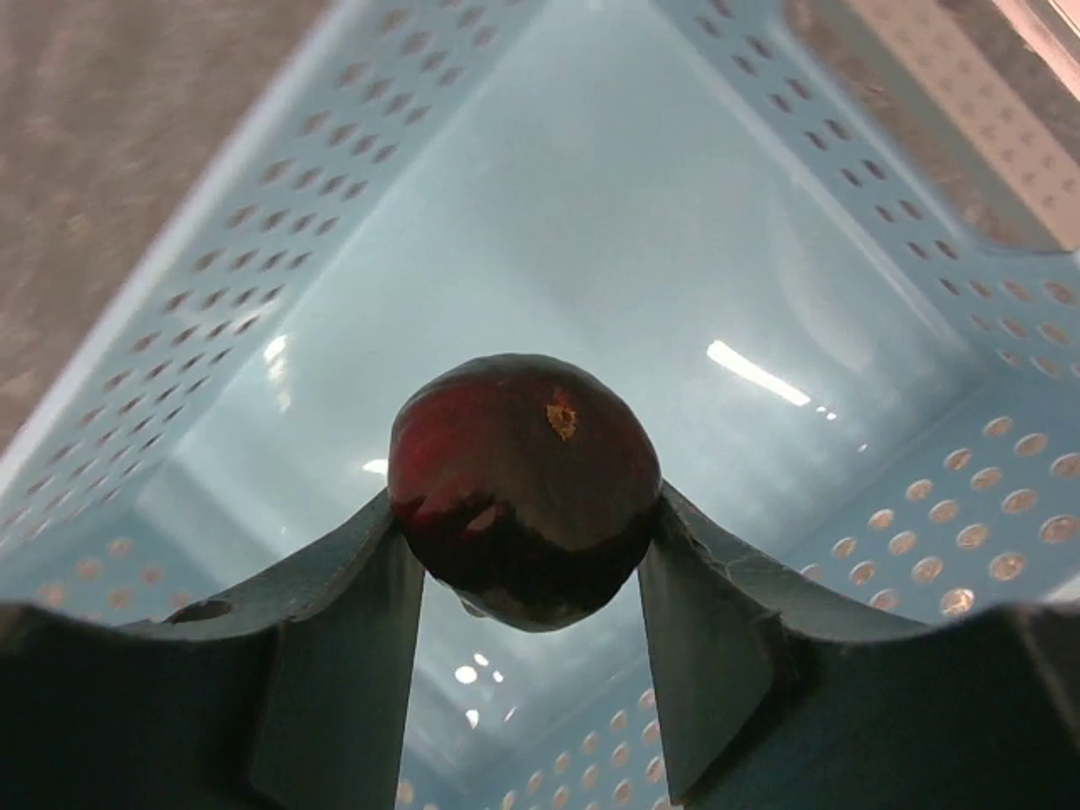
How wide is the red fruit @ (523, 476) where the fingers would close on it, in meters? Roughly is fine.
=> Approximately 0.05 m.
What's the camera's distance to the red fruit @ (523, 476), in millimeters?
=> Looks like 105 mm.
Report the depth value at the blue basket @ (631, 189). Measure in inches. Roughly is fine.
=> Approximately 8 in.
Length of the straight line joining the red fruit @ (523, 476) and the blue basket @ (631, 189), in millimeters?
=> Approximately 141 mm.
